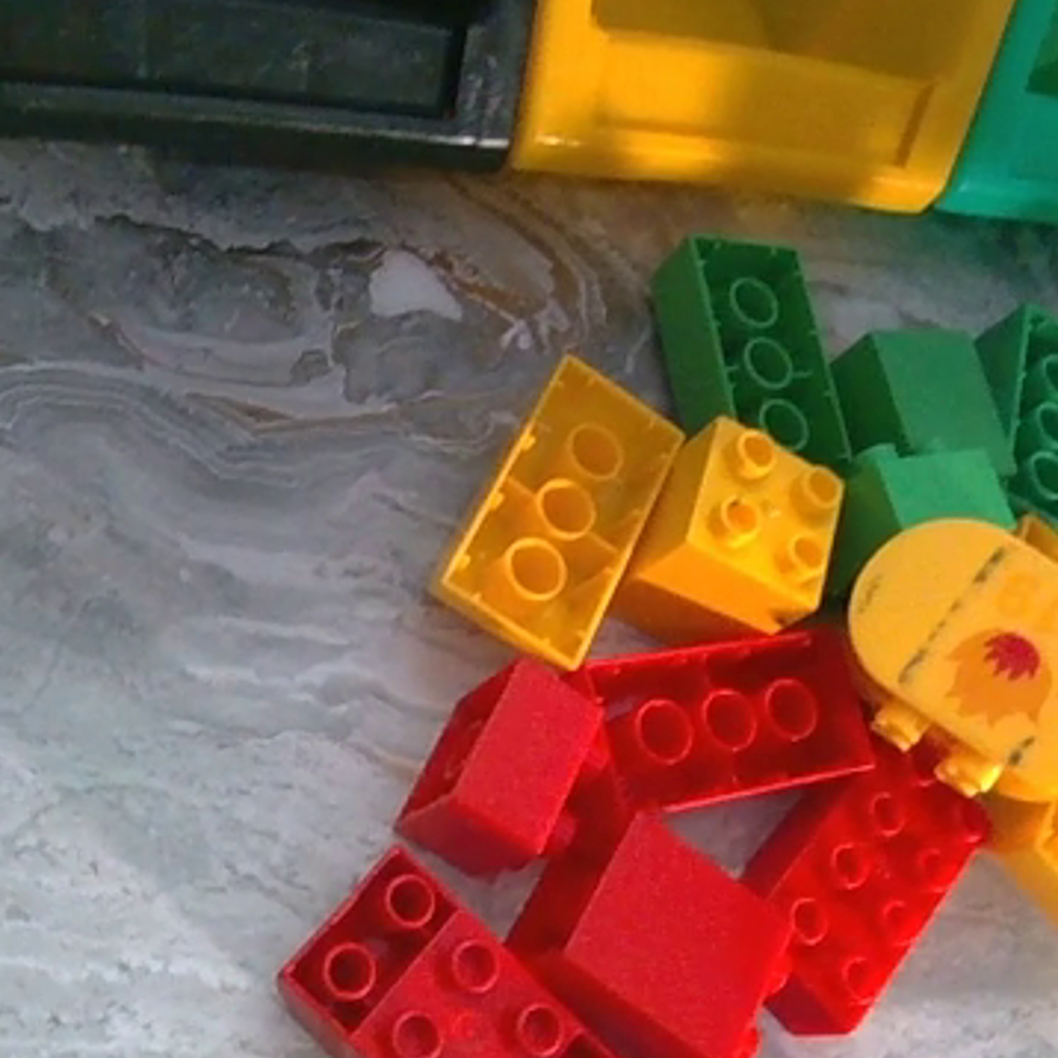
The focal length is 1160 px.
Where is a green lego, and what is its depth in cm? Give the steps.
Location: (737, 329)
Edges: (668, 376), (821, 342)
Size in pixels = √((821 - 668)² + (376 - 342)²) = 157 px
Physical size ≈ 3.8 cm
Depth = focal length · physical size / size in pixels = 1160 · 3.8 / 157 = 28.1 cm
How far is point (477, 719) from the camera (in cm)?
21.2
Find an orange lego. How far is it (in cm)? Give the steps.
Location: (539, 554)
Edges: (494, 477), (634, 547)
Size in pixels = √((634 - 494)² + (547 - 477)²) = 157 px
Physical size ≈ 3.2 cm
Depth = focal length · physical size / size in pixels = 1160 · 3.2 / 157 = 23.6 cm
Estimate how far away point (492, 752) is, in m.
0.20
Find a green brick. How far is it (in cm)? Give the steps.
Location: (893, 492)
Edges: (837, 529), (991, 469)
Size in pixels = √((991 - 837)² + (529 - 469)²) = 165 px
Physical size ≈ 3.6 cm
Depth = focal length · physical size / size in pixels = 1160 · 3.6 / 165 = 25.3 cm
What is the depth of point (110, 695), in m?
0.21
